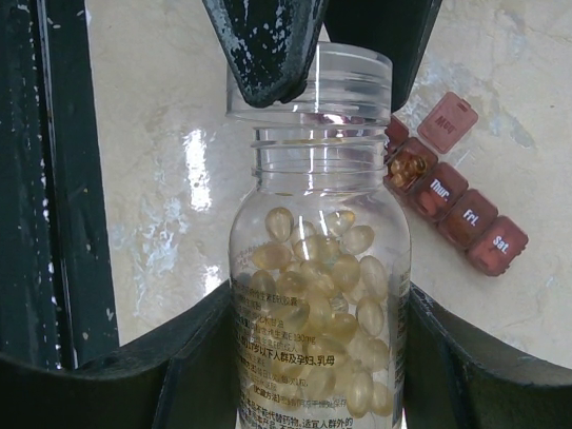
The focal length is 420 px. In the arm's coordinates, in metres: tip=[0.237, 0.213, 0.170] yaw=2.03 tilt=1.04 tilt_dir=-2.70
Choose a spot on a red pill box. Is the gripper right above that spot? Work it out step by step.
Red pill box: at (471, 214)
Where the gripper would land: (321, 286)
Gap right in the picture ≈ 0.110 m
Gap up in the picture ≈ 0.057 m
Picture right, in the arm's axes = (cos(yaw), sin(yaw)) = (cos(2.03), sin(2.03)) = (-0.443, 0.896)
Picture up, in the arm's axes = (-sin(yaw), cos(yaw)) = (-0.896, -0.443)
Move = gap right × picture right + gap up × picture up = 0.110 × (-0.443, 0.896) + 0.057 × (-0.896, -0.443) = (-0.100, 0.073) m
New position = tip + move = (0.237, 0.213) + (-0.100, 0.073) = (0.137, 0.286) m
Distance to move = √((-0.100)² + 0.073²) = 0.124 m
Lined up (within 0.02 m)? 0.124 ≥ 0.02, so no
